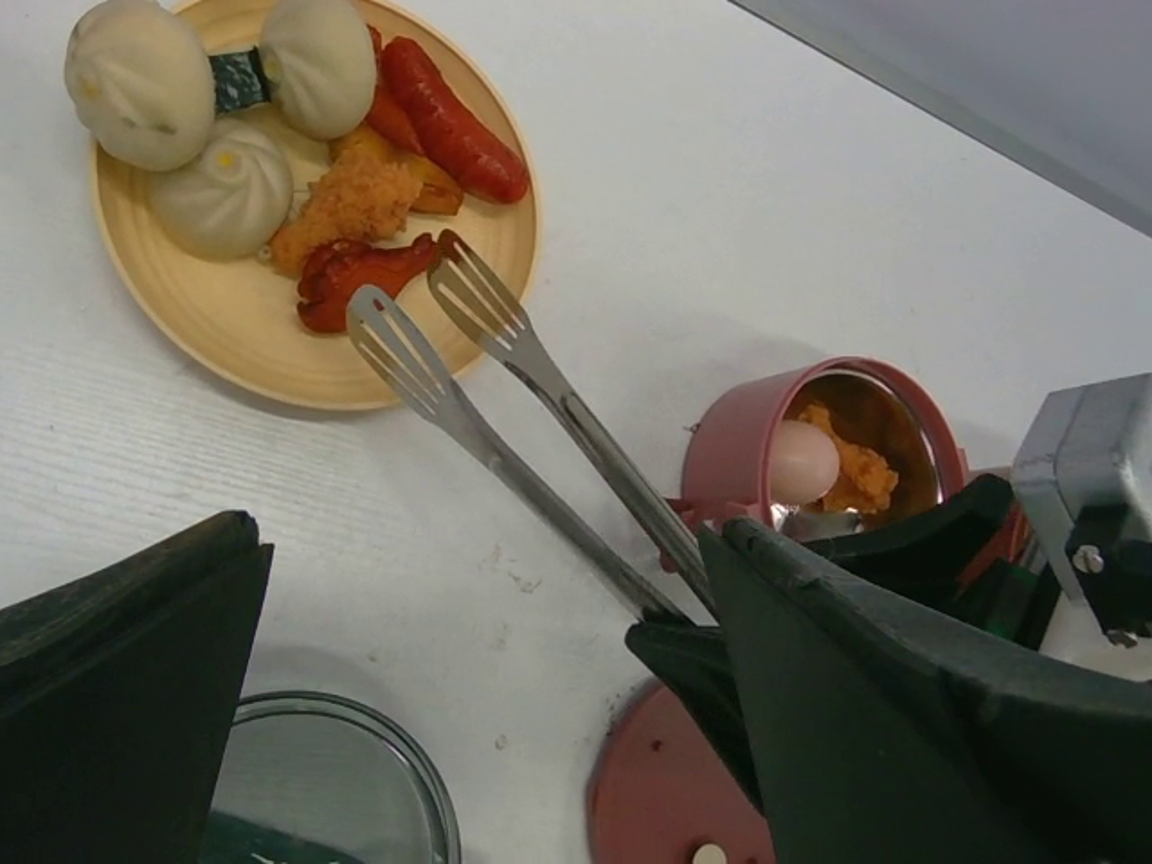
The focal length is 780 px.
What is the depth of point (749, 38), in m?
0.496
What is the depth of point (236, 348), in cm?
33.8
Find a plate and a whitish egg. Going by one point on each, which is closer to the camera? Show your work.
Plate: at (218, 305), depth ≈ 34.1 cm
Whitish egg: at (801, 450), depth ≈ 41.7 cm
Compare the depths: 34.1 < 41.7
Closer to the camera: plate
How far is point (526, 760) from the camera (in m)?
0.379
